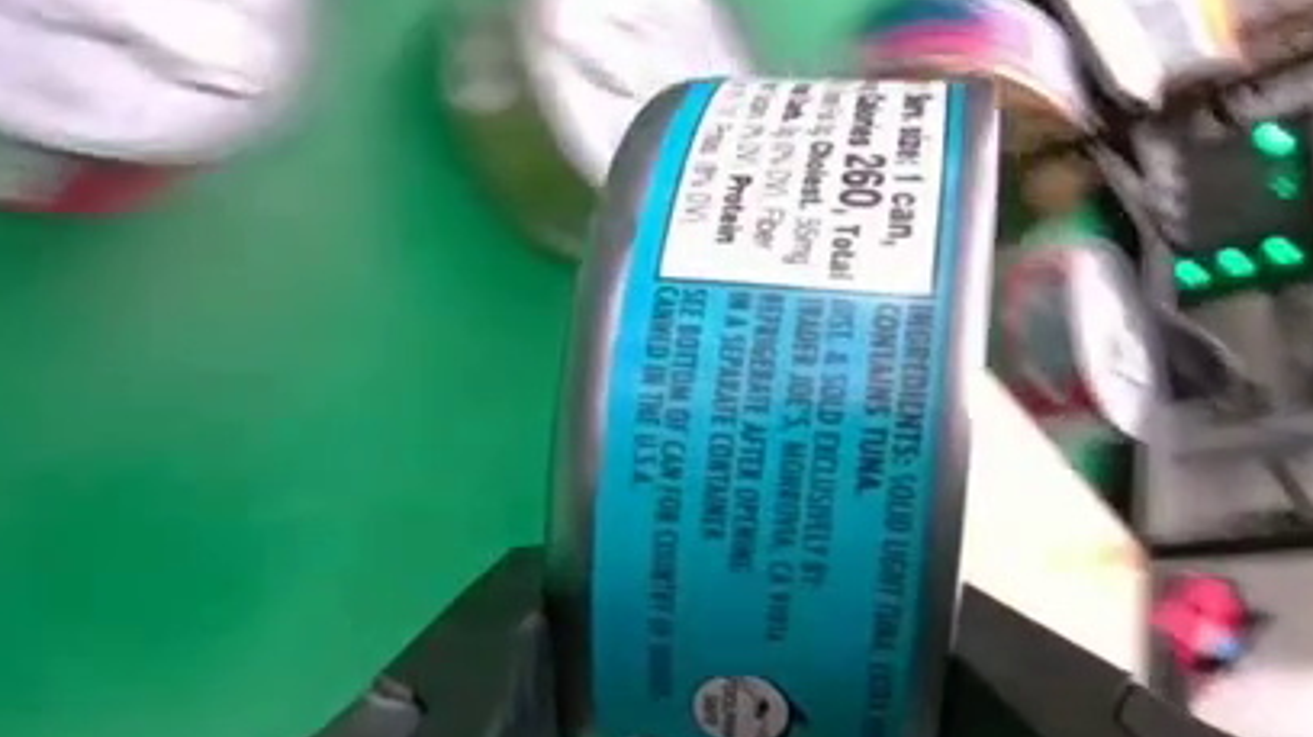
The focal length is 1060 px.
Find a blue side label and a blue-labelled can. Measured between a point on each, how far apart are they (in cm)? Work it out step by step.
Blue side label: pixel (786, 661), depth ≈ 8.7 cm
Blue-labelled can: pixel (777, 400), depth ≈ 8.4 cm
Difference in the image plane ≈ 2.1 cm
Depth difference = 8.7 - 8.4 = 0.3 cm
Total distance = √(difference in the image plane² + depth difference²) = √(2.1² + 0.3²) = 2.1 cm
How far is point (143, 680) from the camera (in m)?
0.179
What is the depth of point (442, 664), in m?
0.080
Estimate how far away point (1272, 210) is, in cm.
300.9
